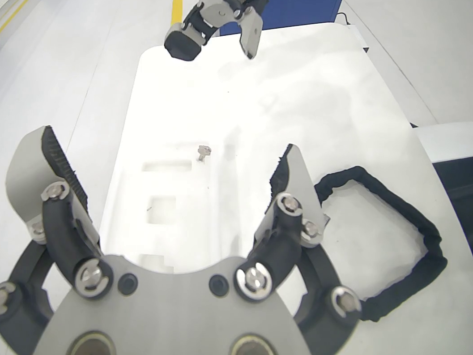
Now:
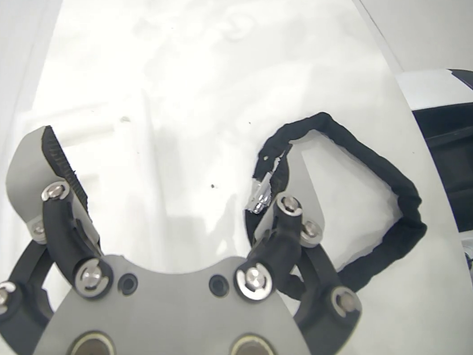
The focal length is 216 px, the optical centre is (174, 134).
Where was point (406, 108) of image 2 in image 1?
[428, 163]
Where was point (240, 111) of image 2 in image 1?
hidden
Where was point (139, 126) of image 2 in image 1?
[211, 171]
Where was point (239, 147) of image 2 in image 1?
hidden
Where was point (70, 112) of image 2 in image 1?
[155, 156]
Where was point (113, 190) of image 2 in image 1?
[193, 220]
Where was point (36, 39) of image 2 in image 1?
[90, 83]
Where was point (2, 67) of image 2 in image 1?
[60, 106]
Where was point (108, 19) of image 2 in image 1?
[176, 82]
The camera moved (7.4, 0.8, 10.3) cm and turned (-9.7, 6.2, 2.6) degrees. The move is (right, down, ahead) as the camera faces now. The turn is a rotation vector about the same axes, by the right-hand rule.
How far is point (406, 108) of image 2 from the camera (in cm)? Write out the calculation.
Match in image 1: (428, 163)
Lens distortion: too large to triangulate
Depth ≈ 28.6 cm
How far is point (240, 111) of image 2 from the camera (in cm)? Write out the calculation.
Match in image 1: hidden, so can't triangulate
Depth ≈ 32.2 cm
